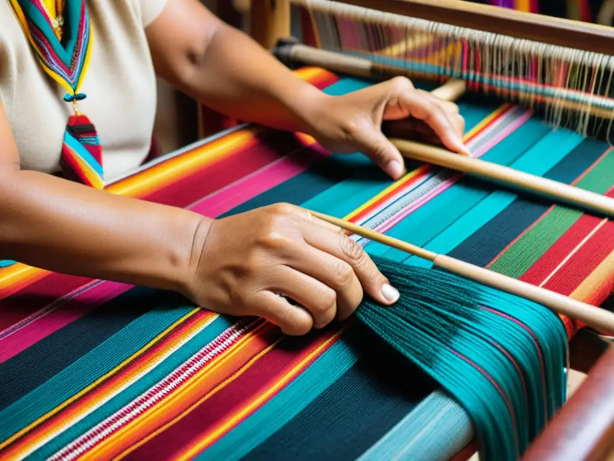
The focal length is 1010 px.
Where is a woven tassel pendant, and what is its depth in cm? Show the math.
Location: (82, 152)
Opposite edges: (75, 114), (87, 185)
Size in pixels = sqrt((87 - 75)^2 + (185 - 114)^2) = 72 px
True size ≈ 7.0 cm
Distance from the camera = focal length * true size / size in pixels = 1010 * 7.0 / 72 = 98.2 cm
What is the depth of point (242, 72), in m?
1.10
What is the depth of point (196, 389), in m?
0.79
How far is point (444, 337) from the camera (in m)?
0.80
